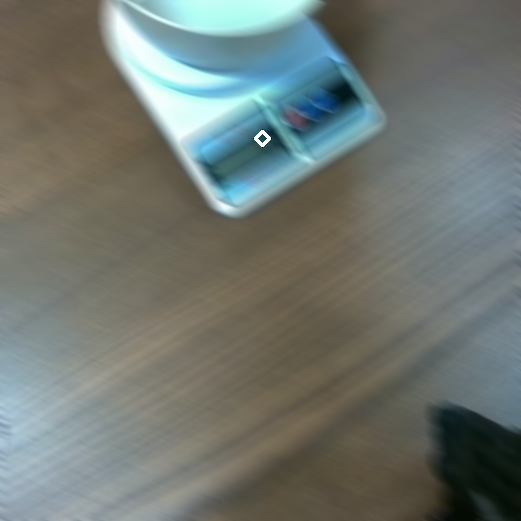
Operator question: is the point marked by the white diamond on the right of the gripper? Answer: yes
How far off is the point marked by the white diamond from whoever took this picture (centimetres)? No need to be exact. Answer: 36
